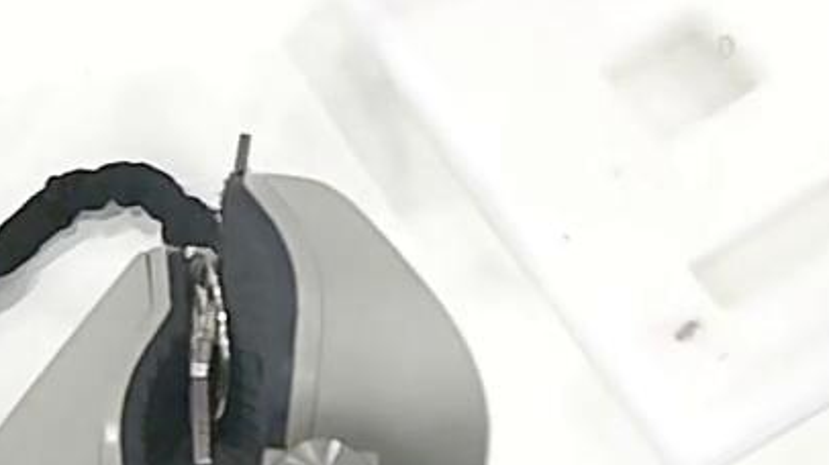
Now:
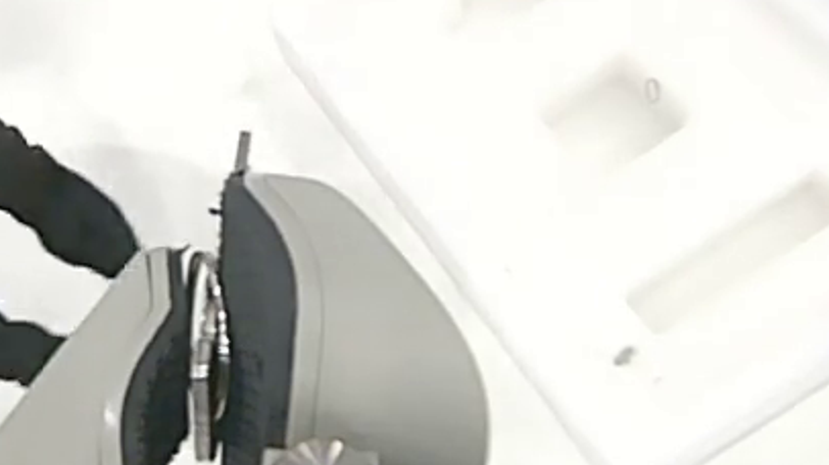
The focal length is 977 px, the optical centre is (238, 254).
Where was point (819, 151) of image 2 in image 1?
out of view
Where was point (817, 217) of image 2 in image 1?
out of view
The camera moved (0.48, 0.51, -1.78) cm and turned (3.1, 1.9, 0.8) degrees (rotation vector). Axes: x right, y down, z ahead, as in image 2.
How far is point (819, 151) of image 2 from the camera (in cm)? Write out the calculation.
Same point in image 1: out of view, so can't triangulate
Depth ≈ 40.5 cm
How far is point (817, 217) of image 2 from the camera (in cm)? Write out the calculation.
Same point in image 1: out of view, so can't triangulate
Depth ≈ 39.9 cm
